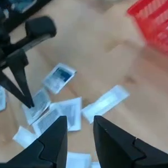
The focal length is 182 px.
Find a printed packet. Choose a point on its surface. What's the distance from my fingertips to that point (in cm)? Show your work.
Where the fingertips would meet: at (84, 126), depth: about 10.9 cm
Printed packet: at (39, 113), depth: about 27.8 cm
Forward = object depth - fingertip depth = 27.8 - 10.9 = 16.9 cm
Right of the fingertips: about -5.3 cm
Down from the fingertips: about 0.8 cm
Straight-line distance = sqrt(forward^2 + right^2 + down^2) = sqrt(16.9^2 + (-5.3)^2 + 0.8^2) = 17.7 cm
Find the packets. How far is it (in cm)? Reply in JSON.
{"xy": [73, 114], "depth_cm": 24.7}
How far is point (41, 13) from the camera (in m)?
0.475
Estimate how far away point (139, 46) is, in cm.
26.4
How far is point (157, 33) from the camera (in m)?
0.211
